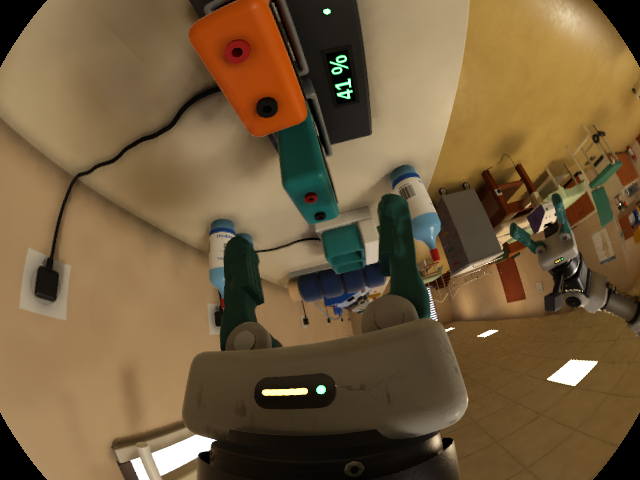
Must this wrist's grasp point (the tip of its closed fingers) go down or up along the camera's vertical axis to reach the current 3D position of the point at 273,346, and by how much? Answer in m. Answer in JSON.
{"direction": "down", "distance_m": 0.044}

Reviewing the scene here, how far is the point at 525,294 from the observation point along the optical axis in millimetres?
4407

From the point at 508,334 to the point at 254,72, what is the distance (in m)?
6.84

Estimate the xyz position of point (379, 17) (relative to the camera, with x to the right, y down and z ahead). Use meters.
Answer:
(0.055, -0.206, 0.122)

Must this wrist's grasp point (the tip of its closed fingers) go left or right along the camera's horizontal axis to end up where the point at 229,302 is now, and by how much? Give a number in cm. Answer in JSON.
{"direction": "left", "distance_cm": 3.6}

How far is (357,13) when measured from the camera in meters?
0.11

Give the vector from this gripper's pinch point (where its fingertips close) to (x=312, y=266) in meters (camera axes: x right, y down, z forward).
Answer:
(-0.024, 0.102, 0.669)

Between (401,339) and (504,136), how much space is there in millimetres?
2399

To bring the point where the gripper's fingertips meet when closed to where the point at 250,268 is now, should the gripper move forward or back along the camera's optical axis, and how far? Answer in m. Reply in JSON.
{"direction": "back", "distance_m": 0.019}

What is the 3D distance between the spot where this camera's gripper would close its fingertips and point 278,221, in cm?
33.8

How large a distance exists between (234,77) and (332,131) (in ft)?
0.61

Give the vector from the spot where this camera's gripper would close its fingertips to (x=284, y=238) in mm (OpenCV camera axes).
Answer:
(-83, 2, 407)

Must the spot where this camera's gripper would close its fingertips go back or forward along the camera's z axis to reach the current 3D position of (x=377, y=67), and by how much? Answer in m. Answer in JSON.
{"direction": "forward", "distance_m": 0.054}

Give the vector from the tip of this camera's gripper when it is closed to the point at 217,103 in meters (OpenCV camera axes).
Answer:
(-0.106, -0.140, 0.062)

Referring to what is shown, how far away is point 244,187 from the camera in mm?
328

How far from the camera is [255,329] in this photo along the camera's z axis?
7.2cm

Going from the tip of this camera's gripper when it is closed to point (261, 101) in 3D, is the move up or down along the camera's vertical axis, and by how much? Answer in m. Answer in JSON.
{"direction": "up", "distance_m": 0.048}

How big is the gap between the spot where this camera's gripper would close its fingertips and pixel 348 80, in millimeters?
156

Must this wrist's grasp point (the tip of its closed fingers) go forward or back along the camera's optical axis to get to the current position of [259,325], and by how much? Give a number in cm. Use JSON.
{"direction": "back", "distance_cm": 5.0}

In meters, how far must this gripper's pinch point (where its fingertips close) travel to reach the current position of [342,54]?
0.16
